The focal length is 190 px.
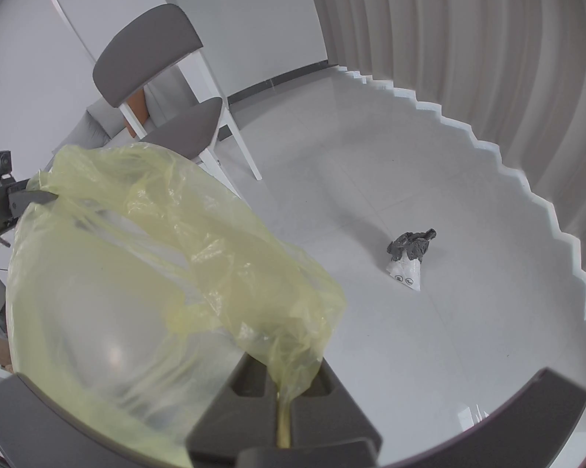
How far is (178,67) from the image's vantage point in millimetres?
898

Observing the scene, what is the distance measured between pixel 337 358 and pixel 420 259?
13.63 inches

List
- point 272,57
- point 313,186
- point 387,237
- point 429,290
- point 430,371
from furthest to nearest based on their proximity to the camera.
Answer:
point 272,57
point 313,186
point 387,237
point 429,290
point 430,371

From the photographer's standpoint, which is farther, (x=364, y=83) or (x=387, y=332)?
(x=364, y=83)

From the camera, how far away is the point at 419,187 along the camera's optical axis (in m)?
0.66

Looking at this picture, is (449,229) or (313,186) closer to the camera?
(449,229)

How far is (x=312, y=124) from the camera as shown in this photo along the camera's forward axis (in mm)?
1057

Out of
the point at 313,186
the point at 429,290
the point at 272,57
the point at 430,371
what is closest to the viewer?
the point at 430,371

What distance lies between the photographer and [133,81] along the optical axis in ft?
1.30

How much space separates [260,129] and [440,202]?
3.694ft

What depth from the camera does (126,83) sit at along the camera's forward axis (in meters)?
0.39

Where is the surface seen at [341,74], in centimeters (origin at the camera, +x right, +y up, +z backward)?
(48.3, 150.1, -144.8)

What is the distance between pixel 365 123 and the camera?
94.2 cm

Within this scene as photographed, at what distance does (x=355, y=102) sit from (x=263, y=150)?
0.72 metres

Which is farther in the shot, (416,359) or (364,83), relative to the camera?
(364,83)

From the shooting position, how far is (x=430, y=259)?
523 mm

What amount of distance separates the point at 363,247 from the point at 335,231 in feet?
0.37

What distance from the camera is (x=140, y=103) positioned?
82.0cm

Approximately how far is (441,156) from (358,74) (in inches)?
50.84

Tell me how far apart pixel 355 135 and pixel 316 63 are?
1.42m

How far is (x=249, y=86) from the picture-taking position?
158.0cm

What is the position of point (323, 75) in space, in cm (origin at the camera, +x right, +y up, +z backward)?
(32.4, 154.7, -152.1)

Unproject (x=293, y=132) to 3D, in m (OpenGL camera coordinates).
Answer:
(0.009, 0.601, -1.052)
